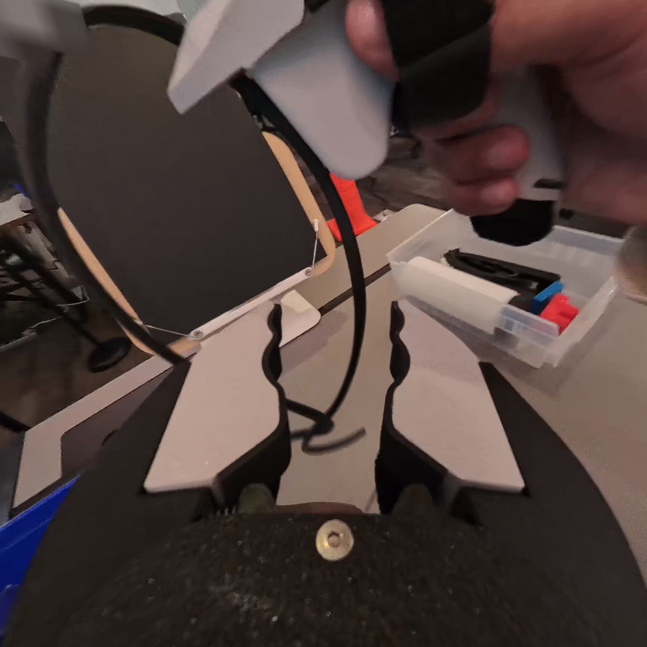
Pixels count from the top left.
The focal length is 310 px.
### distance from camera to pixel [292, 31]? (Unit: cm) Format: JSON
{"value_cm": 8.5}

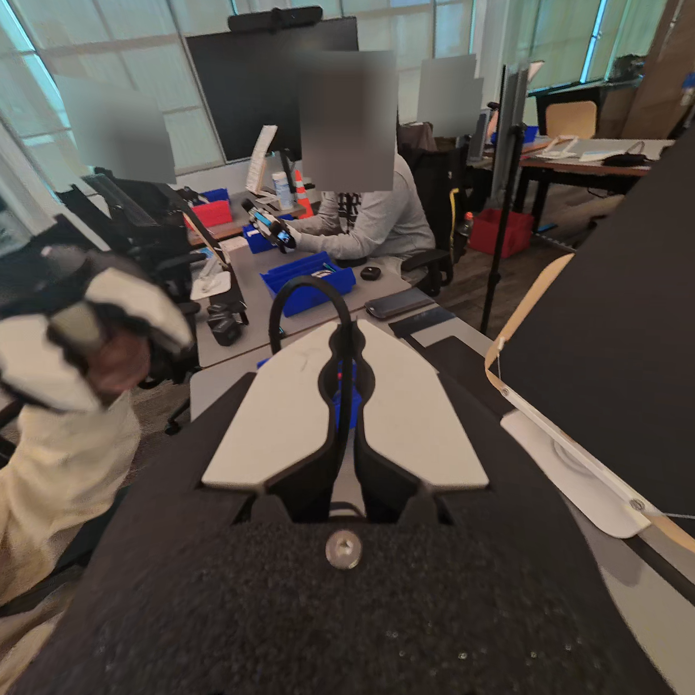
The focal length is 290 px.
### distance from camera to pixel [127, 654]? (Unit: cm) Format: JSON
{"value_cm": 3.9}

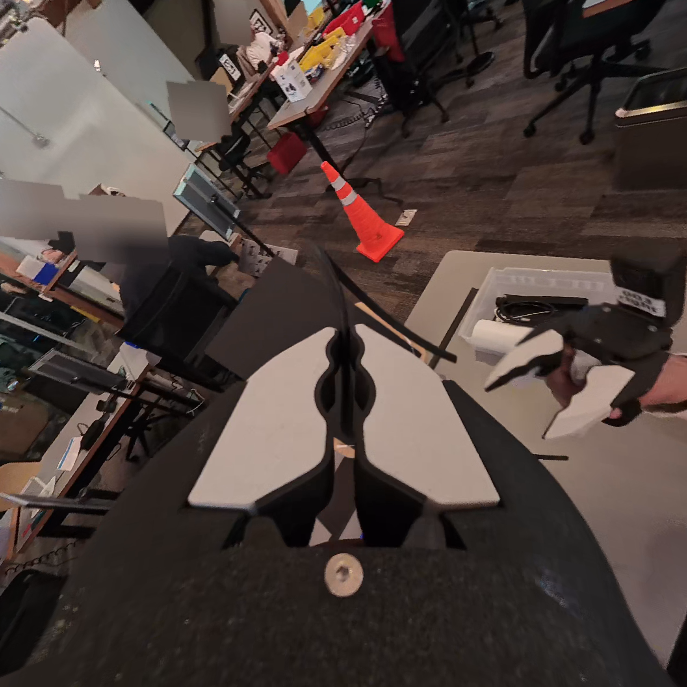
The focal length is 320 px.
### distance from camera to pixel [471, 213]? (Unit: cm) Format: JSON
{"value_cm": 205.6}

